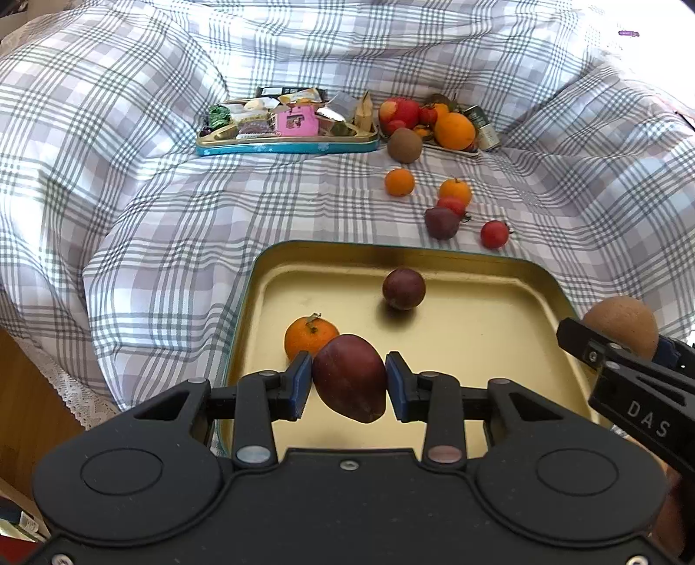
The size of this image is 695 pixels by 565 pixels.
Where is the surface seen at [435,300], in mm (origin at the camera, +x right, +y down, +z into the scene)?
(81, 16, 306)

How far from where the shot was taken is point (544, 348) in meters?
0.28

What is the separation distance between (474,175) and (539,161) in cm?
13.9

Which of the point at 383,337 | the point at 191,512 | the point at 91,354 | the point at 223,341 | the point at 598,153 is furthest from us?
the point at 598,153

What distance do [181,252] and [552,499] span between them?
1.191 ft

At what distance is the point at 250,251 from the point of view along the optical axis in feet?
1.06

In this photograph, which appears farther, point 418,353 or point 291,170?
point 291,170

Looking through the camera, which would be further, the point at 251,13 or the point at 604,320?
the point at 251,13

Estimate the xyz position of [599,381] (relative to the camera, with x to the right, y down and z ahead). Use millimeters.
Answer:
(99, 39, 97)

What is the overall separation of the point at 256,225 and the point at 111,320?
0.20m

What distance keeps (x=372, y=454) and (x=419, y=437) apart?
0.18m

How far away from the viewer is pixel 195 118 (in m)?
0.49

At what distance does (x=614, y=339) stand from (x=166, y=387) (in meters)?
0.33

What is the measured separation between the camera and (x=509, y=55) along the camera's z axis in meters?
0.46

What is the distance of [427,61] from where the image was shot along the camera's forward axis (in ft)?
1.72

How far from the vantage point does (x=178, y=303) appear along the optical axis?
0.932ft

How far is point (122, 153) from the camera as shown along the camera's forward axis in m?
0.36

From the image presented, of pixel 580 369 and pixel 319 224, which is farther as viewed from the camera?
pixel 319 224

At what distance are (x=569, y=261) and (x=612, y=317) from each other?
0.958 feet

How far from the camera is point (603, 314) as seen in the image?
0.462ft

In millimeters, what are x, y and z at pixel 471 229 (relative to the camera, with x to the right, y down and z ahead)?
(154, -69, 390)

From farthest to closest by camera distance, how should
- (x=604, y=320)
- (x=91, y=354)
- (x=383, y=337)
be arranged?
1. (x=91, y=354)
2. (x=383, y=337)
3. (x=604, y=320)

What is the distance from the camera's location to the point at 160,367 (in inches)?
10.20
